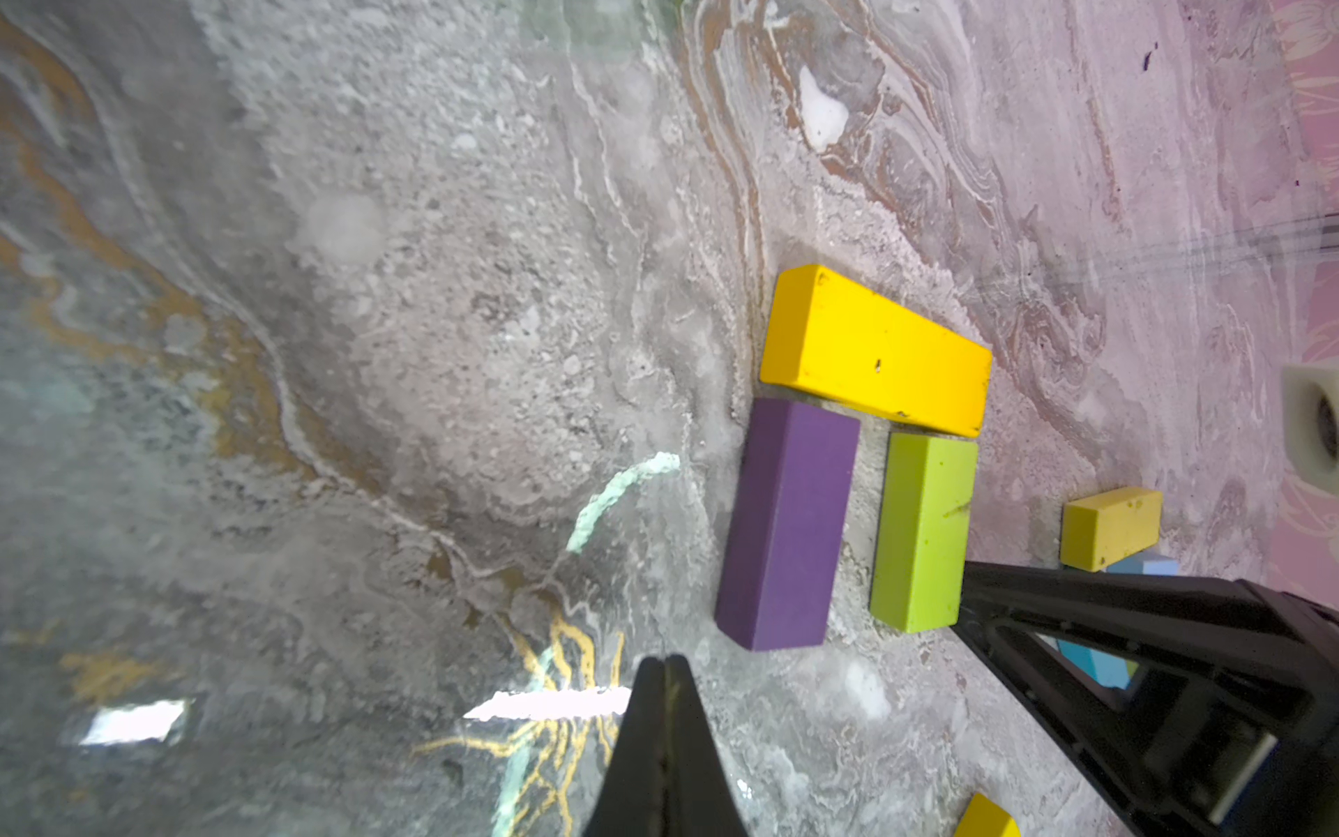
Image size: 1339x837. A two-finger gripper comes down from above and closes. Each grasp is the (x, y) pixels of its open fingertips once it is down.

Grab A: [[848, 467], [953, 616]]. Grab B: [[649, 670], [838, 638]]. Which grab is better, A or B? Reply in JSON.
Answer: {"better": "A", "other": "slips"}

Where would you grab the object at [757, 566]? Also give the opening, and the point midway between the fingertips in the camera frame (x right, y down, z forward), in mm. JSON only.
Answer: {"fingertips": [[678, 503], [858, 522]], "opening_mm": 70, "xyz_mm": [33, 27, 134]}

